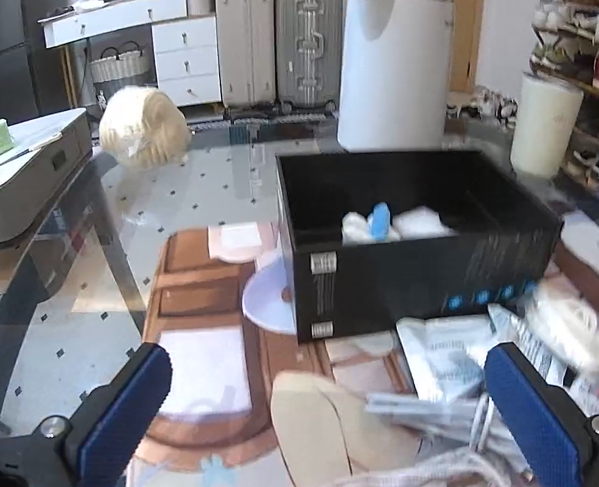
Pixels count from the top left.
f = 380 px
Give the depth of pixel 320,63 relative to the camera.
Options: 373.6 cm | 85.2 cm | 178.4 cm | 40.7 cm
178.4 cm
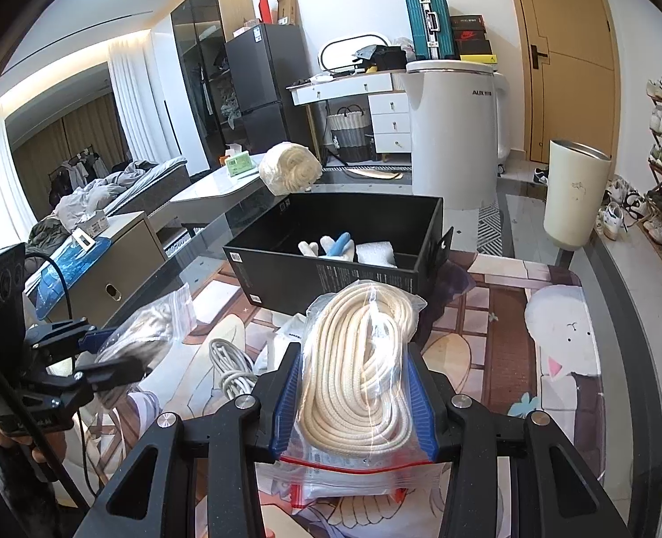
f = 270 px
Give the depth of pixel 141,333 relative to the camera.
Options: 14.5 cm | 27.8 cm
14.5 cm
